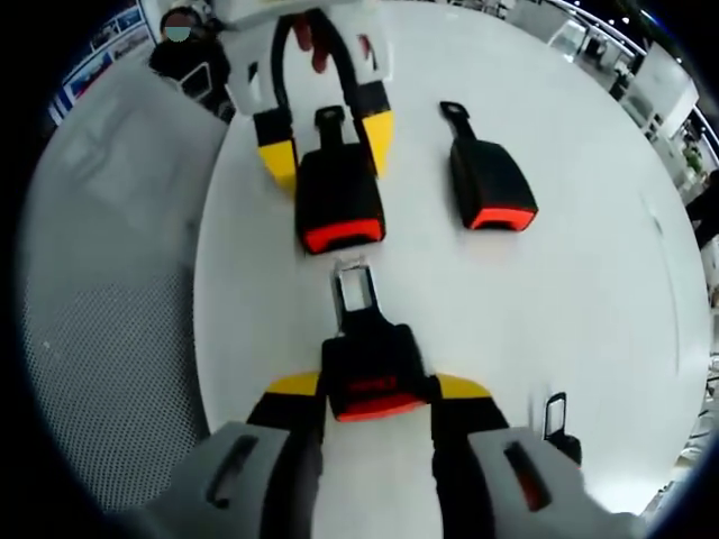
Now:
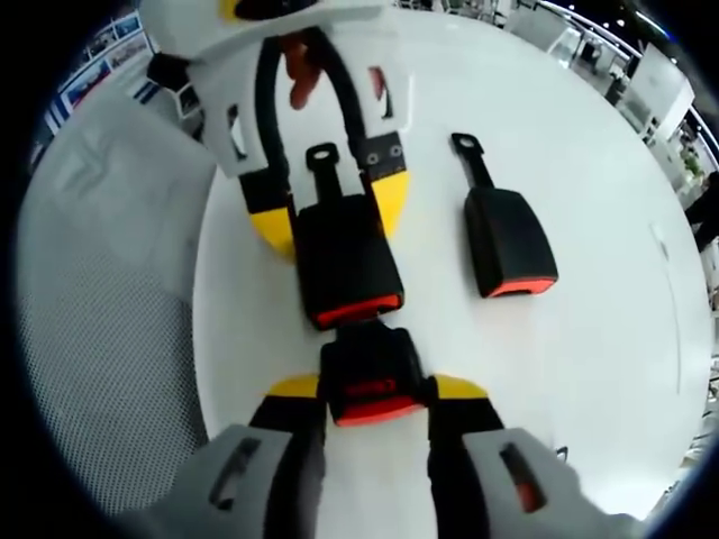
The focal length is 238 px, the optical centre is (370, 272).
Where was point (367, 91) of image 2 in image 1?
[357, 52]
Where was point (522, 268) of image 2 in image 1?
[500, 197]
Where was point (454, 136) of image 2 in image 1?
[442, 104]
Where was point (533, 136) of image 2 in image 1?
[521, 109]
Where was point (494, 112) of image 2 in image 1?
[485, 88]
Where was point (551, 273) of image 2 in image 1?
[529, 205]
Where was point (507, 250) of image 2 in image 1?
[485, 184]
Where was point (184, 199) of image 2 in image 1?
[196, 157]
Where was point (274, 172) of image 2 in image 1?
[283, 112]
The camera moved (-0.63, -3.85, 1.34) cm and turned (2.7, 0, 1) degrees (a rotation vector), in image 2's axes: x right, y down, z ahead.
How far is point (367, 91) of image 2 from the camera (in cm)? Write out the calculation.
Match in image 1: (357, 52)
Lens distortion: too large to triangulate
Depth ≈ 8.1 cm
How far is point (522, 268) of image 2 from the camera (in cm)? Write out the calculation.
Match in image 1: (500, 197)
Lens distortion: too large to triangulate
Depth ≈ 11.6 cm
